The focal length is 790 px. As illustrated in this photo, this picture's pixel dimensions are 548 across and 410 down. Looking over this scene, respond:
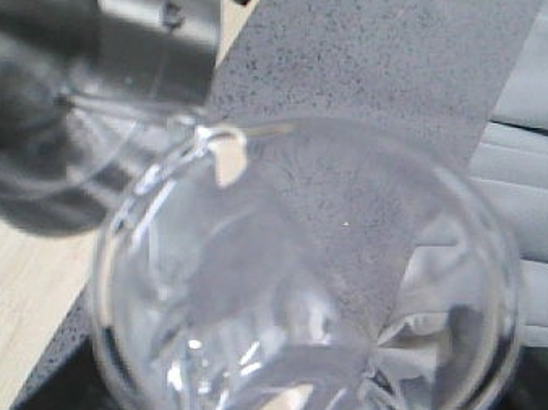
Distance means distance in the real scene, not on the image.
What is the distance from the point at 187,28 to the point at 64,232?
3.6 centimetres

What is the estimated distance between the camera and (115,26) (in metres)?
0.121

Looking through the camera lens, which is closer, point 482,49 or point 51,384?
point 51,384

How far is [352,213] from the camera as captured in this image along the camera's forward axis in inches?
5.02

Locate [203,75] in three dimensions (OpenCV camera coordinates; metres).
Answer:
(-0.011, -0.021, 0.125)

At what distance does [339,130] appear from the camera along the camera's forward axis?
0.394 feet

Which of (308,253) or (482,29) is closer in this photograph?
(308,253)

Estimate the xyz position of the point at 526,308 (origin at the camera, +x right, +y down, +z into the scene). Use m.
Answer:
(0.171, 0.070, 0.539)

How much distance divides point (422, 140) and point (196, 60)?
1.398 ft

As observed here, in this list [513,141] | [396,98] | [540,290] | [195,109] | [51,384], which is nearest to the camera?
[51,384]

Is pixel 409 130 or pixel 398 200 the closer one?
pixel 398 200

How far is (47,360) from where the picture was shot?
1.028 ft

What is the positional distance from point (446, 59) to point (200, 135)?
448 millimetres

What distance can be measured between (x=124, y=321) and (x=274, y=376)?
0.115 ft

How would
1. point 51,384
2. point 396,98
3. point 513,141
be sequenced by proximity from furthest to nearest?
1. point 513,141
2. point 396,98
3. point 51,384

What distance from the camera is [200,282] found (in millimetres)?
119

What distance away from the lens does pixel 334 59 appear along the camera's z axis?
41.9cm

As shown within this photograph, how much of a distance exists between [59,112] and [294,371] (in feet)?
0.187

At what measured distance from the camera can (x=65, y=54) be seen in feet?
0.389

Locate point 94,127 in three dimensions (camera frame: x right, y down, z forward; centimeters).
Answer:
(-2.7, -1.2, 12.2)

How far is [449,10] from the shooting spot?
0.516m

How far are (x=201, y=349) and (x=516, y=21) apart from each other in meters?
0.563

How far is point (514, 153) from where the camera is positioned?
61.3cm
